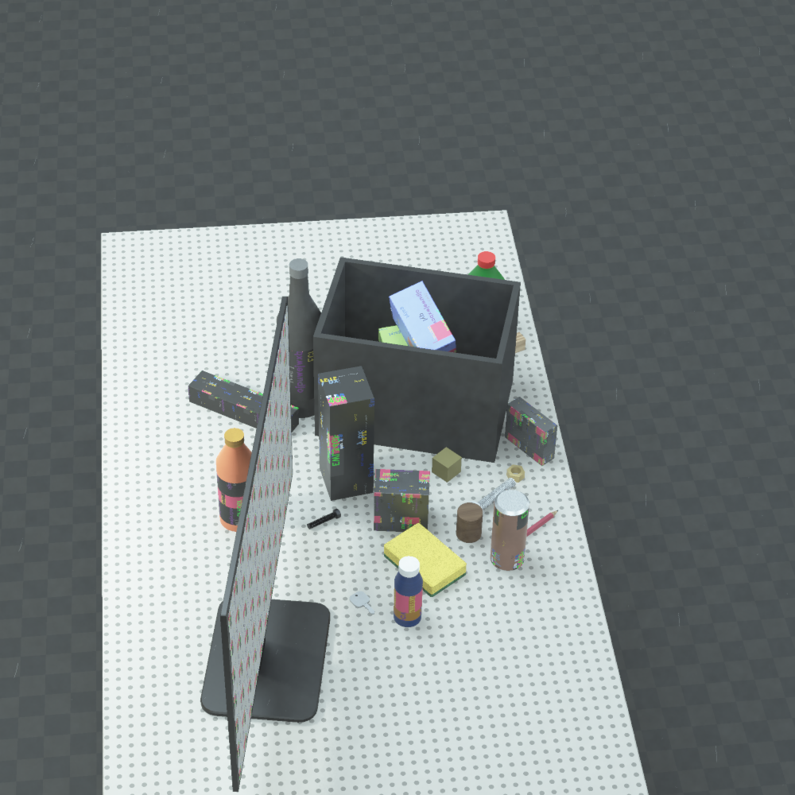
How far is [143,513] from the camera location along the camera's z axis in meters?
3.08

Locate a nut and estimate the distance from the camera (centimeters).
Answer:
(517, 471), 315.7 centimeters

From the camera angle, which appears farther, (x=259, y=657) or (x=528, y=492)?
(x=528, y=492)

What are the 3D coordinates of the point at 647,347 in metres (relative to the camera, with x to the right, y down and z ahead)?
(0.561, -0.113, 4.376)

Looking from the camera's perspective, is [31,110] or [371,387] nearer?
[371,387]

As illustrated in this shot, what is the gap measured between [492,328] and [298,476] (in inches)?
16.06

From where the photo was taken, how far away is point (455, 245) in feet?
11.74

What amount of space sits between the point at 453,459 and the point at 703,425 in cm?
120.7

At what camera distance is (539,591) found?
298.1 centimetres

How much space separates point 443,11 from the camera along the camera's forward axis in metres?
5.35

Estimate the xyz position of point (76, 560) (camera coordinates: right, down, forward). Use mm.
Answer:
(-640, 326, 3890)

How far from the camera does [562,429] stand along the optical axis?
164.63 inches

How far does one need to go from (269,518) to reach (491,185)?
2.21m

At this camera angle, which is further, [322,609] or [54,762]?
[54,762]

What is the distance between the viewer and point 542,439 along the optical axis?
3134mm

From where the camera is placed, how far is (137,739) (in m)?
2.77

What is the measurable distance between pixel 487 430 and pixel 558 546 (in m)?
0.23

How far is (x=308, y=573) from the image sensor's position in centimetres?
299.9

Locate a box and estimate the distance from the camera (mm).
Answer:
[346, 432], 3012 mm
